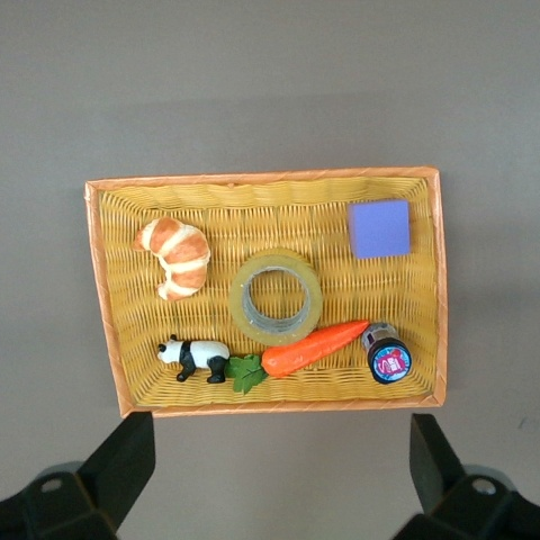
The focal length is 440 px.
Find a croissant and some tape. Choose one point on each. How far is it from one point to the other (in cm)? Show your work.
Croissant: at (179, 246), depth ≈ 50.3 cm
Tape: at (267, 331), depth ≈ 52.6 cm
Gap across the image ≈ 14.1 cm
Depth gap = 52.6 − 50.3 = 2.3 cm
Distance = √(gap across the image² + depth gap²) = √(14.1² + 2.3²) = 14.3 cm
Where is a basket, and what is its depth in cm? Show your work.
Pixel: (246, 214)
Edges: (99, 297), (445, 286)
Size in pixels = √((445 − 99)² + (297 − 286)²) = 346 px
Actual size ≈ 39.7 cm
Depth = focal length × actual size ÷ size in pixels = 440 × 39.7 ÷ 346 = 50.5 cm
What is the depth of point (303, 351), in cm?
54.4
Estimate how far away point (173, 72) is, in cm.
52.2
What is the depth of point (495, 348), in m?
0.584
